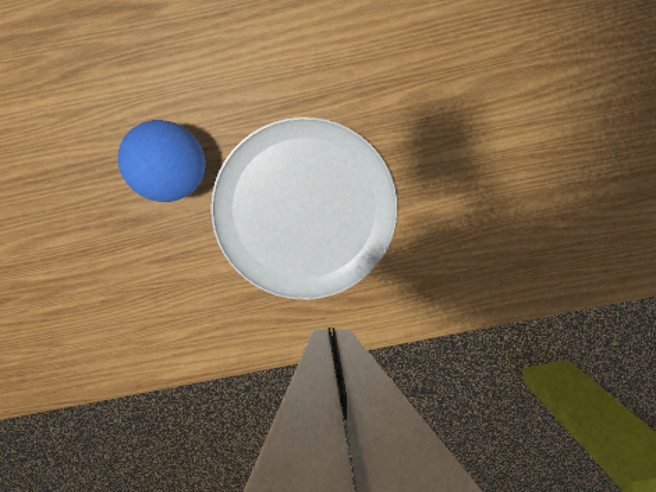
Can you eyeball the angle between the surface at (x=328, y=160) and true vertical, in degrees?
about 90°
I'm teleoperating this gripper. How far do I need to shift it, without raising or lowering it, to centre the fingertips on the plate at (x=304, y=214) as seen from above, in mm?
about 19 millimeters
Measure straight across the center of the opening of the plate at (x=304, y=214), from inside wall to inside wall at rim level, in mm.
about 130 millimeters
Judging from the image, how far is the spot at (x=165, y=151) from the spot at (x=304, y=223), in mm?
about 107 millimeters
